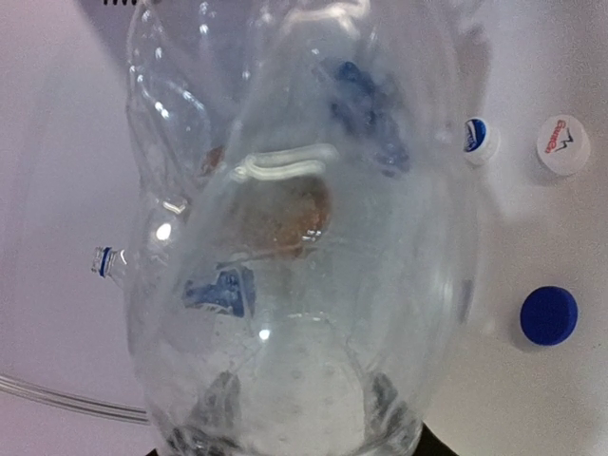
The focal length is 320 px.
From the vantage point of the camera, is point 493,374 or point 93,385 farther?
point 93,385

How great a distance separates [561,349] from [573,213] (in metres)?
0.07

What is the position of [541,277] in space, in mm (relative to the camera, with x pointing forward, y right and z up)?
(139, 128, -29)

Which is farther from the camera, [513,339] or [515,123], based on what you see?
[515,123]

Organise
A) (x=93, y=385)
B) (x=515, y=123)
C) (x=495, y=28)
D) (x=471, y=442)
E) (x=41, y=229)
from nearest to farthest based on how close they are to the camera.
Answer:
(x=471, y=442)
(x=515, y=123)
(x=495, y=28)
(x=41, y=229)
(x=93, y=385)

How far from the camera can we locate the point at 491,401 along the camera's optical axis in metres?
0.14

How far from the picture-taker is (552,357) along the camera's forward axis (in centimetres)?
11.9

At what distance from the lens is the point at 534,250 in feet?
0.48

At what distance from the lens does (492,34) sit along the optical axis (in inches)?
7.69

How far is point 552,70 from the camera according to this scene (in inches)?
5.80

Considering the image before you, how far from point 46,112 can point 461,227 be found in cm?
73.4

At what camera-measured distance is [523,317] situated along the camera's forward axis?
13.5 cm

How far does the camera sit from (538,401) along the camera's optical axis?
11.7 cm

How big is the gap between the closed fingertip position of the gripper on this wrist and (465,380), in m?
0.13

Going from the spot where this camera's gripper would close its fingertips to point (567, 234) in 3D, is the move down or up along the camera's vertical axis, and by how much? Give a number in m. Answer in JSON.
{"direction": "up", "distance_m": 0.047}

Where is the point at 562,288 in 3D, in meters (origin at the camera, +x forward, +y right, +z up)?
(0.125, 0.133, -0.033)

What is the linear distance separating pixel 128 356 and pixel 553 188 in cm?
80.7

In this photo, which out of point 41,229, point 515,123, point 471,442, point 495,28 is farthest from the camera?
point 41,229

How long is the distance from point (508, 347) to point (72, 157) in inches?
28.71

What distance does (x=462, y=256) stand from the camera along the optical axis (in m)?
0.19

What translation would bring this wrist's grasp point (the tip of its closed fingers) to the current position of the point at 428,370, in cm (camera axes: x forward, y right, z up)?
(8.8, 8.1, -4.2)

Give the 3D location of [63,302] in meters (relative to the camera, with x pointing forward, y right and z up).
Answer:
(0.561, -0.521, -0.175)

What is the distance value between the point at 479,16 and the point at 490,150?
13.6 centimetres

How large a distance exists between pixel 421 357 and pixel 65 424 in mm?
794

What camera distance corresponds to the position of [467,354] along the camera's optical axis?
166mm

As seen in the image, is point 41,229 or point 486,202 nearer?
point 486,202

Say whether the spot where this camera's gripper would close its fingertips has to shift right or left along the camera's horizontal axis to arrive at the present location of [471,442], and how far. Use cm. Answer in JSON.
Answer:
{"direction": "right", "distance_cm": 9.9}
